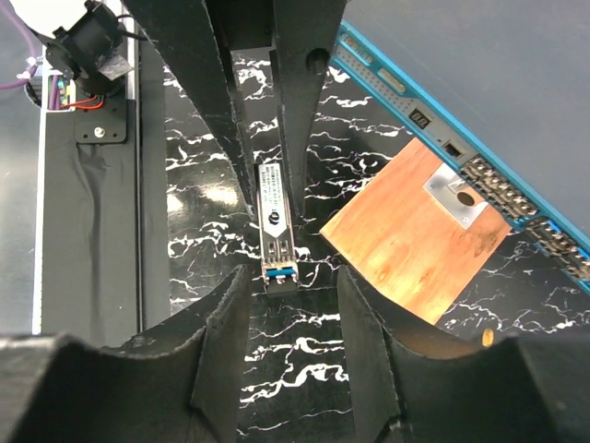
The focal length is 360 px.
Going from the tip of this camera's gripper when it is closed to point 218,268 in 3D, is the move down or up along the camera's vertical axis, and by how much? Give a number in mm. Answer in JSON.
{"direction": "down", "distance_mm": 42}

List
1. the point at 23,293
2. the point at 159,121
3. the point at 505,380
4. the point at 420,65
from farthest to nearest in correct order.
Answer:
the point at 159,121, the point at 23,293, the point at 420,65, the point at 505,380

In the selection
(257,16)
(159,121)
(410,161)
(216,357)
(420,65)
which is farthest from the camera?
(410,161)

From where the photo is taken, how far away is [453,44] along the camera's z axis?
27.3cm

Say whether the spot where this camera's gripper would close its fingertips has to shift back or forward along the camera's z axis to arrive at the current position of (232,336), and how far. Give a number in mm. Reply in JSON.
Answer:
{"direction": "back", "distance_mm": 45}

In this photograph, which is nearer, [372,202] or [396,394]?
[396,394]

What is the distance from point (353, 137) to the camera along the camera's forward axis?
1.946 feet

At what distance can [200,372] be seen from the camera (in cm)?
7.1

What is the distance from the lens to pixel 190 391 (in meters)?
0.07

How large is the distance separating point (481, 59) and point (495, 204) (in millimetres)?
112

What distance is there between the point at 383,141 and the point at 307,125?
1.624ft

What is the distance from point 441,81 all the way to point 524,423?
0.904 feet

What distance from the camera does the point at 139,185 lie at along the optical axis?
52.5 cm

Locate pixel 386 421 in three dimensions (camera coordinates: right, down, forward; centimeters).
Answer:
(1.8, 3.9, 7.1)

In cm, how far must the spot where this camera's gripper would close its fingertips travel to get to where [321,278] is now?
39.7

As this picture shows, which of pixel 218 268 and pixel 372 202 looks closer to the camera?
pixel 218 268

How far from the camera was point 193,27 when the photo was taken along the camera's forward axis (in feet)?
0.33

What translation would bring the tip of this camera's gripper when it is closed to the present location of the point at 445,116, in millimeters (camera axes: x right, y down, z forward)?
(108, -98, 110)

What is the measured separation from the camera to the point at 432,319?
21.42 inches

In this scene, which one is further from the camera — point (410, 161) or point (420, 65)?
point (410, 161)

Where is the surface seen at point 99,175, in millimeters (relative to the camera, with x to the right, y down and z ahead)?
(-287, -71, 515)

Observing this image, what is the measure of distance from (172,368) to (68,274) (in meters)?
0.52

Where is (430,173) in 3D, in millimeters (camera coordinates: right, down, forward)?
(216, -84, 588)

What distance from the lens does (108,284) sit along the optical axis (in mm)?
489

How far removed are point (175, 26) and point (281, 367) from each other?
0.48m

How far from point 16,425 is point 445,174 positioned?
62.5 centimetres

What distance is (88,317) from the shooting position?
1.566 ft
